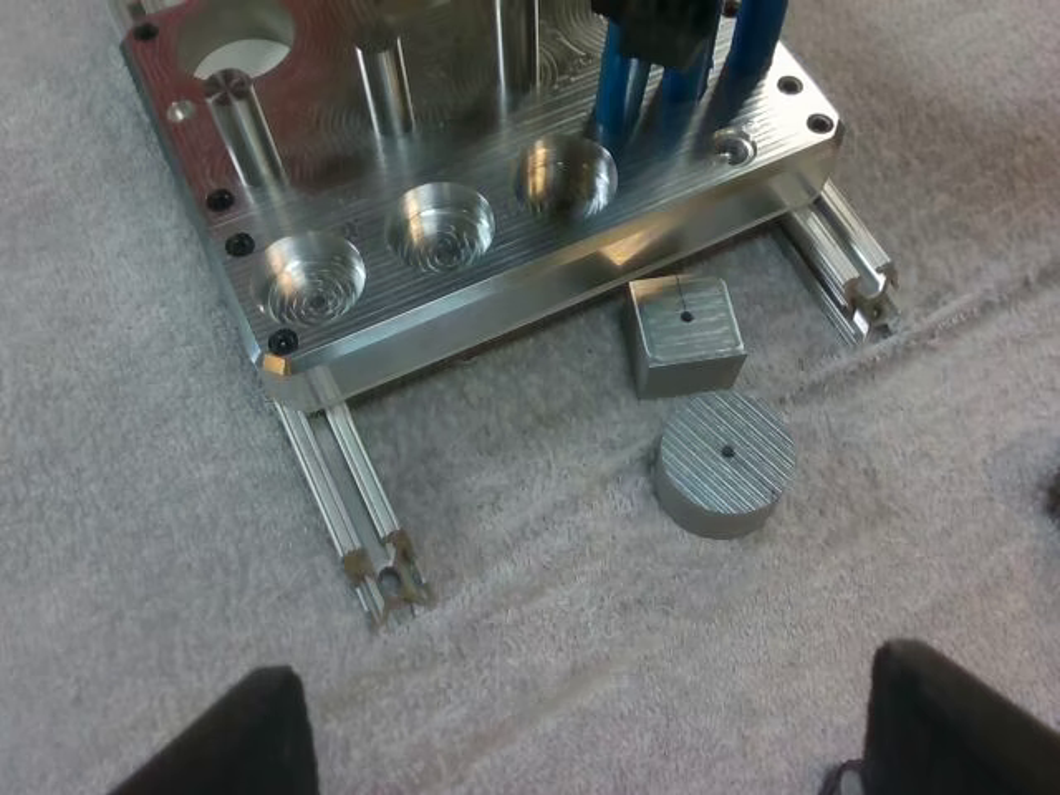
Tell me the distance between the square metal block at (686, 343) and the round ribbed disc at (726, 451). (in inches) 1.8
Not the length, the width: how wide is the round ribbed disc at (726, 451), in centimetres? 4.7
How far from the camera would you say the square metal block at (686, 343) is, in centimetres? 38.9
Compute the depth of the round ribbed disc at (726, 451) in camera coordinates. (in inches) 14.6
